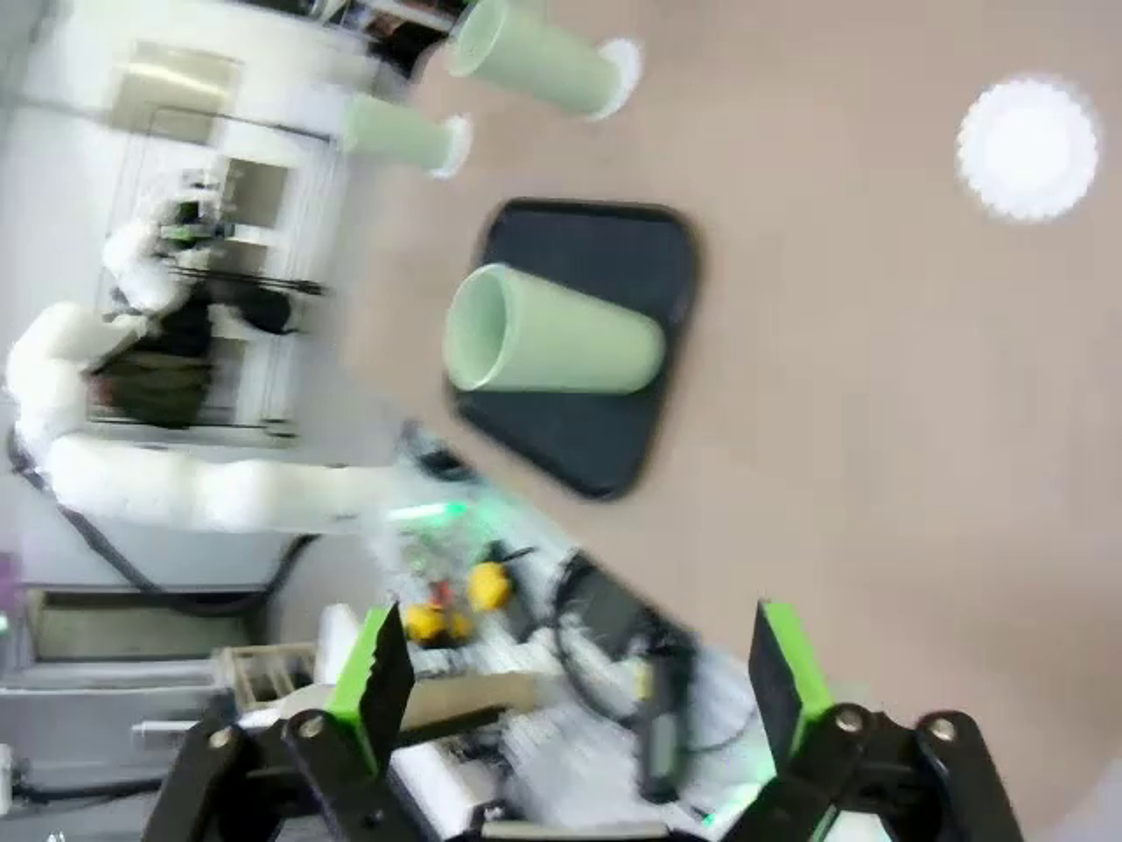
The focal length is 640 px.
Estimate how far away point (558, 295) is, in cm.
45.0
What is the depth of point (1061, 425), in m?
0.281
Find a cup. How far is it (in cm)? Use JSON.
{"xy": [519, 332], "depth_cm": 41.9}
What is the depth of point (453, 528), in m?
1.015
